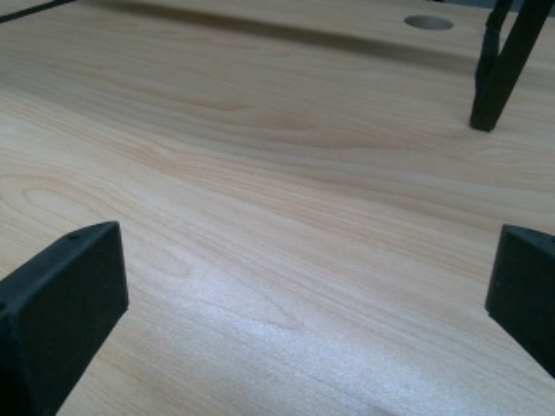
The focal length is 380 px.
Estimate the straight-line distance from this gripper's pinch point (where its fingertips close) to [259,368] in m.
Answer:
0.078

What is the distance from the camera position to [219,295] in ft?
0.605

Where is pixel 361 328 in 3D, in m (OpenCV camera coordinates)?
(0.039, 0.055, 0.174)

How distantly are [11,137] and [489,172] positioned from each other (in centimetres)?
35.5

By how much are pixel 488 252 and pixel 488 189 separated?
0.195 ft

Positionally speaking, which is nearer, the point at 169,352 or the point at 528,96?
the point at 169,352

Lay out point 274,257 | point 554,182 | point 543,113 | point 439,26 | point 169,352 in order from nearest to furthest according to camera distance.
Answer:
1. point 169,352
2. point 274,257
3. point 554,182
4. point 543,113
5. point 439,26

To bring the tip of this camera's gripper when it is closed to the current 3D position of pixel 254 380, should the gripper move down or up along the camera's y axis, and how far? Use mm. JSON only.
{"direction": "down", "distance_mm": 65}

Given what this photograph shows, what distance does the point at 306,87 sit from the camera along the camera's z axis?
14.12 inches

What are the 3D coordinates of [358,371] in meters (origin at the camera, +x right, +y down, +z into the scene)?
(0.034, 0.069, 0.159)

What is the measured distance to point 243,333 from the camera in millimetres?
170

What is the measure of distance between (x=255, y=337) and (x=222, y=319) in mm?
18

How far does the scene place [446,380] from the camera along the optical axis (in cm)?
15.7

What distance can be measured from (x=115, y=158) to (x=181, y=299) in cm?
13.6

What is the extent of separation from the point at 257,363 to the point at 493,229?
15.9cm

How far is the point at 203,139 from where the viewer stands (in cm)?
28.8

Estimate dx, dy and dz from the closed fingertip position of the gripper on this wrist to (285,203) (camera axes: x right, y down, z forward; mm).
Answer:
(-2, -9, 124)

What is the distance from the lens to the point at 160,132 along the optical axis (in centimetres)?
29.5

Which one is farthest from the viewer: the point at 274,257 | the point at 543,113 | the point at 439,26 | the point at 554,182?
the point at 439,26

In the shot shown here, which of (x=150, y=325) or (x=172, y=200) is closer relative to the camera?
(x=150, y=325)

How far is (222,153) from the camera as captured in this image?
0.904ft

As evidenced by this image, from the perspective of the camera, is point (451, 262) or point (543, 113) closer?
point (451, 262)

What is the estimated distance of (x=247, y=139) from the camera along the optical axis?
28.9cm

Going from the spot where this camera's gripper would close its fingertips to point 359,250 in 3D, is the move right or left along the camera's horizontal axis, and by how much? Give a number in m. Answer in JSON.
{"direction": "right", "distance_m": 0.038}

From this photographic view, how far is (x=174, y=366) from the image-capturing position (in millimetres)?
158

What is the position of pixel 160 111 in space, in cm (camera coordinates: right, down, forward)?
(-9.9, -8.2, 31.8)

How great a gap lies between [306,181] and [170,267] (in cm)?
10.6
